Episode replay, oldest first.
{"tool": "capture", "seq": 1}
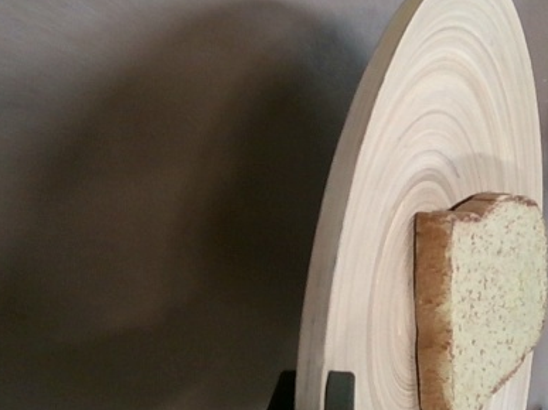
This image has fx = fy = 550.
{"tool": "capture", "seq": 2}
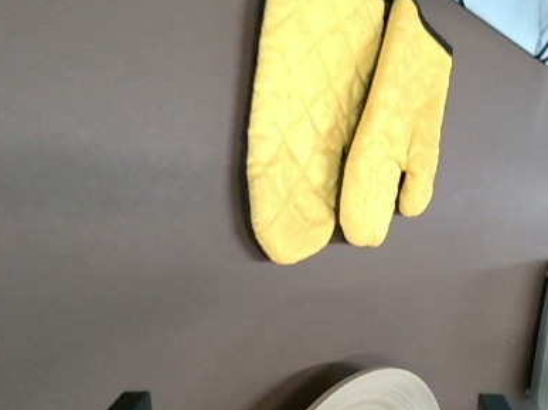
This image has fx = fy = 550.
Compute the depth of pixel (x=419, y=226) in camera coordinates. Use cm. 57.4 centimeters.
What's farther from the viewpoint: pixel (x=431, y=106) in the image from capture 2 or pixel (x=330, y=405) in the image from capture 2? I'd go with pixel (x=431, y=106) in the image from capture 2.
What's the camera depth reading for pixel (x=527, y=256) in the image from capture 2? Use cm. It's roughly 77.5 centimeters from the lens.
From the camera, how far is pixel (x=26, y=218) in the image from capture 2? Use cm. Depth: 31.6 centimeters.
